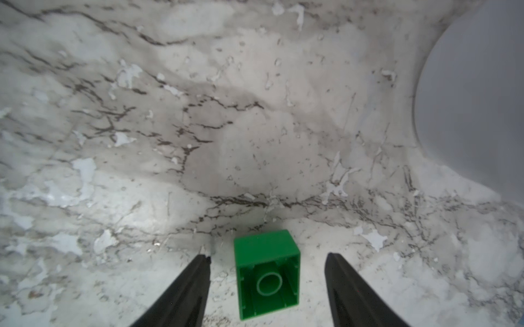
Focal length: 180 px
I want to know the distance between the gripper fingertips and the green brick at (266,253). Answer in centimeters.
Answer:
1.0 centimeters
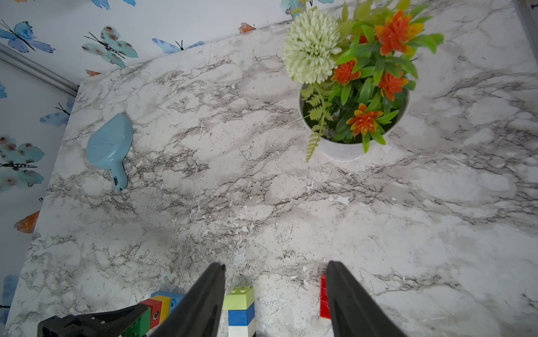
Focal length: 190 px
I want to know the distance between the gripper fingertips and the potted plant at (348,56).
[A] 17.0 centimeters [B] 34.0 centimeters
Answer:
A
